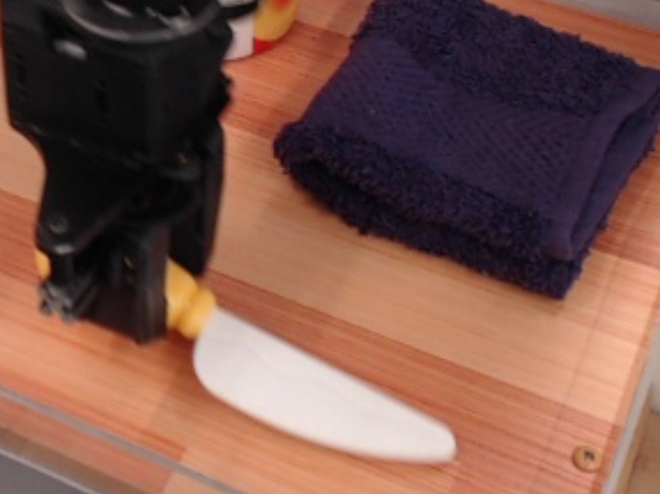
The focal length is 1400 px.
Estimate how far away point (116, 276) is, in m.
0.379
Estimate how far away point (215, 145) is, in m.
0.399
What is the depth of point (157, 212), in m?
0.422
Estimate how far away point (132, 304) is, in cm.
38.5
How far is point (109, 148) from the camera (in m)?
0.371
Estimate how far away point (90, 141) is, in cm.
37.3
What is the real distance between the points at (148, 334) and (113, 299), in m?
0.014
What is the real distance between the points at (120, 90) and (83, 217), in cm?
3.3
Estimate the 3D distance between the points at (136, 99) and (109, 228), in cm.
3.7
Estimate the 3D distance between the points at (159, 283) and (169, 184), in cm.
2.9
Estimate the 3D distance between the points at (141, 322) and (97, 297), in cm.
1.8
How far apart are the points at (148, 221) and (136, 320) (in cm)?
3.5
